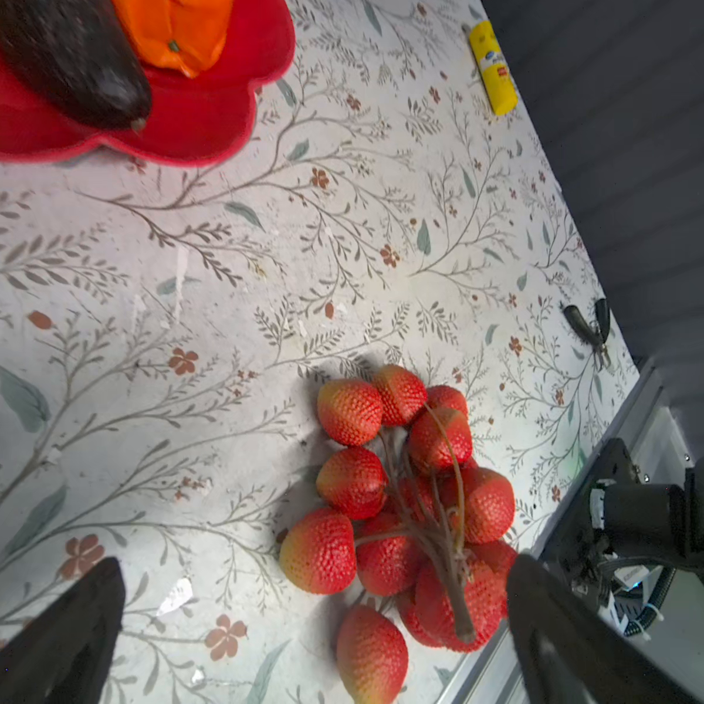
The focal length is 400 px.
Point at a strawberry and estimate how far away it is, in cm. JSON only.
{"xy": [370, 639], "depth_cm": 19.2}
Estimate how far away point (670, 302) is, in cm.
53.3
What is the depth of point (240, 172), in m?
0.246
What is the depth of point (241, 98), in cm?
20.1
